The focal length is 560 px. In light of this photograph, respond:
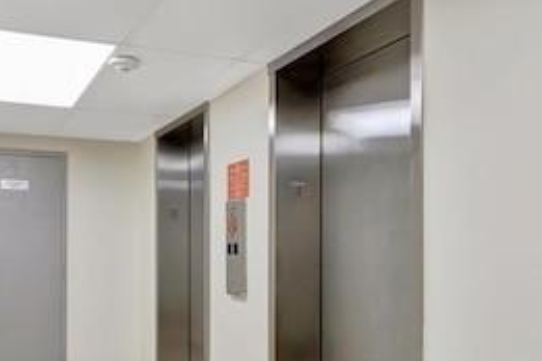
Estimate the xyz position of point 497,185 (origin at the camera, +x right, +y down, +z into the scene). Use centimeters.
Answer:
(75, 4, 207)

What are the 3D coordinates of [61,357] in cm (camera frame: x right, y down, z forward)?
(-201, 170, 492)

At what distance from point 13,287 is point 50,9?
3.20m

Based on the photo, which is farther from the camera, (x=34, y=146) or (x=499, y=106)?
(x=34, y=146)

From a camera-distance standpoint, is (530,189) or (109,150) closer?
(530,189)

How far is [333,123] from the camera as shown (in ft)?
11.2

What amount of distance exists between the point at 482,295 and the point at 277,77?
5.82 ft

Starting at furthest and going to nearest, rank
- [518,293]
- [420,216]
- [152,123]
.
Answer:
[152,123] → [420,216] → [518,293]

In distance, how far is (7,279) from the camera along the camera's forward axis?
478 centimetres

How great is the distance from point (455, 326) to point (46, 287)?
3.99 metres

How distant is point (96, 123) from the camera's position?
4.60 metres

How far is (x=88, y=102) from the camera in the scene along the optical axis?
4.00m

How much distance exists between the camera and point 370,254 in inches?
120

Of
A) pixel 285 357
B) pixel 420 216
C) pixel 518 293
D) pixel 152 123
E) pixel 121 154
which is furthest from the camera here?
pixel 121 154

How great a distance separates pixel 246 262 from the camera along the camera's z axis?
140 inches

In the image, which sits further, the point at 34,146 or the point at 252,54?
the point at 34,146

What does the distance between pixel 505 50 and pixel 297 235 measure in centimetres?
157

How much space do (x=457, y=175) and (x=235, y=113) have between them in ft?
6.18

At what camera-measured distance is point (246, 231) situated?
358 cm

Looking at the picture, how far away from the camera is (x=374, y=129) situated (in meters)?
3.09

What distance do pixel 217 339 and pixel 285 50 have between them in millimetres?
1946

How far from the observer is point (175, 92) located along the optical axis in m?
3.85

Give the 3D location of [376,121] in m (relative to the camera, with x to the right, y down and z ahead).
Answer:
(0.51, -0.27, 3.07)
